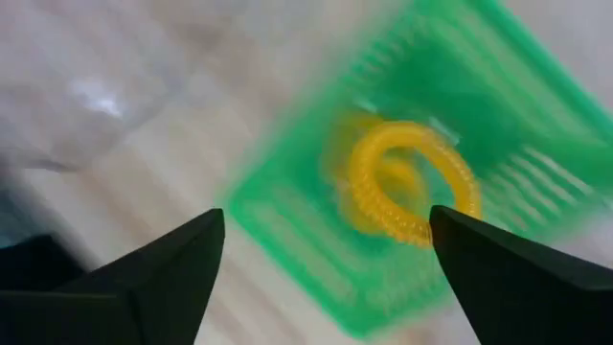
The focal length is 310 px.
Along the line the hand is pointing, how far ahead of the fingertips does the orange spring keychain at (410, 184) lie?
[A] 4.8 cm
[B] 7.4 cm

[B] 7.4 cm

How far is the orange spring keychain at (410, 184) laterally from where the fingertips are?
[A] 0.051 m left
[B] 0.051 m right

[B] 0.051 m right

